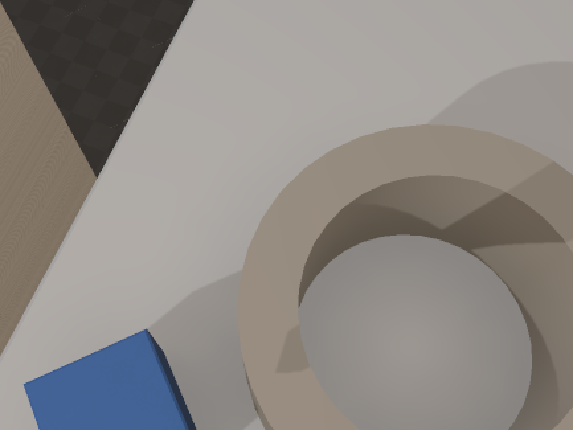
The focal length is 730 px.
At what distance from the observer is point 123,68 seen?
3.864 feet

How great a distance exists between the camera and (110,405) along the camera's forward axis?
189 mm

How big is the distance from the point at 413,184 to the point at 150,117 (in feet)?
0.343

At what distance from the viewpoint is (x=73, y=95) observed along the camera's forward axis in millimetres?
1157

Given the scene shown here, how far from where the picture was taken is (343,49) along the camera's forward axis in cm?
27.3

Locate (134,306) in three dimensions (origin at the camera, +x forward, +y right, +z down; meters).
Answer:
(0.235, -0.050, 0.030)

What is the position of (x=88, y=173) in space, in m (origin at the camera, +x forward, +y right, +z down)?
(1.030, -0.284, -0.059)

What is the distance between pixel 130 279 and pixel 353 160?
87 mm

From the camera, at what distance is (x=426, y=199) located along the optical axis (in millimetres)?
217

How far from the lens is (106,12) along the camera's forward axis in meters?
1.217

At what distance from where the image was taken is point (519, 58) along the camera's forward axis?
0.273m

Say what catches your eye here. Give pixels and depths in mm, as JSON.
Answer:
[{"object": "block", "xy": [114, 424], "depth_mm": 187}]

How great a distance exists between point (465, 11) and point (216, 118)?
0.340ft

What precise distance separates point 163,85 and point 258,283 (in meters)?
0.108

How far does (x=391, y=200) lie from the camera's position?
215 mm
